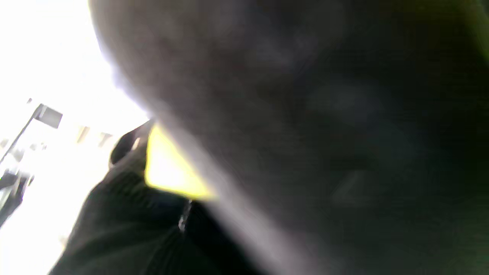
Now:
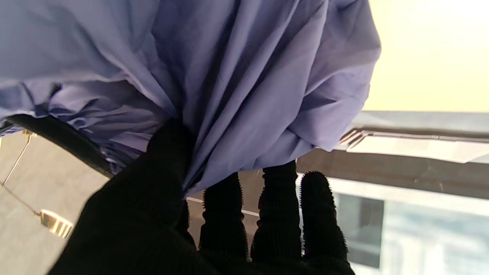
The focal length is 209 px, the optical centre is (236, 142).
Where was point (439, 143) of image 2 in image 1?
out of view
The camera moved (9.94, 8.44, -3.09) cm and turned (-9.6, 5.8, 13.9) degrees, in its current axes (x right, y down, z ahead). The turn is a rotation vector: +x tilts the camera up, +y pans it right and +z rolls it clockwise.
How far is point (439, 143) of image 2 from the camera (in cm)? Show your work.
In image 1: out of view, so can't triangulate
Estimated depth ≈ 38.7 cm
